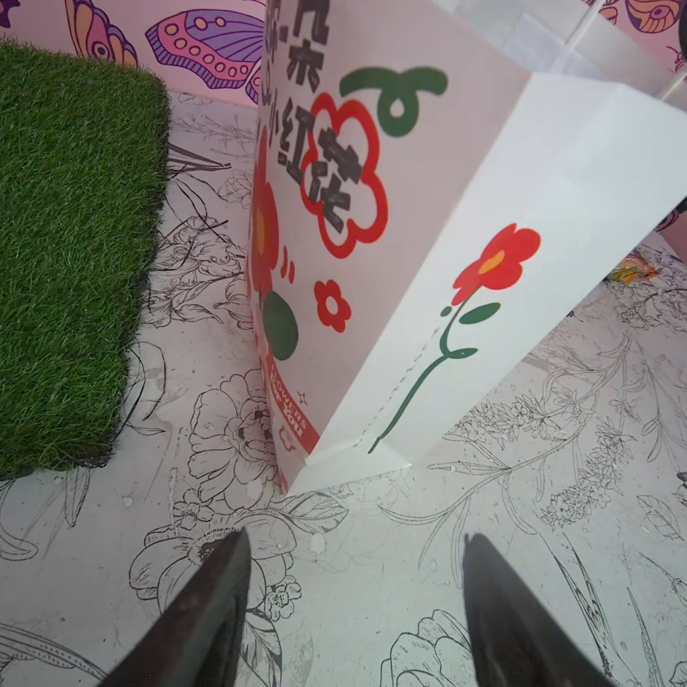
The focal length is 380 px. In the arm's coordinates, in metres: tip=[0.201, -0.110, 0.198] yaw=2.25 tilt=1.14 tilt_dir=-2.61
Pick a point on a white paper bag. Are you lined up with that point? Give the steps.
White paper bag: pixel (510, 237)
Going straight down, the gripper lands at: (263, 612)
Error right in the image: about 0.042 m
Error up in the image: about 0.084 m
Image right, in the arm's axes = (cos(yaw), sin(yaw)) = (cos(2.25), sin(2.25)) = (-0.628, 0.778)
Image up, in the arm's axes = (-sin(yaw), cos(yaw)) = (-0.778, -0.628)
Move = error right * image right + error up * image up = 0.042 * (-0.628, 0.778) + 0.084 * (-0.778, -0.628) = (-0.092, -0.020) m
New position = tip + move = (0.201, -0.110) + (-0.092, -0.020) = (0.109, -0.130) m
Length of the move = sqrt((-0.092)^2 + (-0.020)^2) = 0.094 m
Lined up (within 0.02 m)? 0.094 >= 0.02, so no
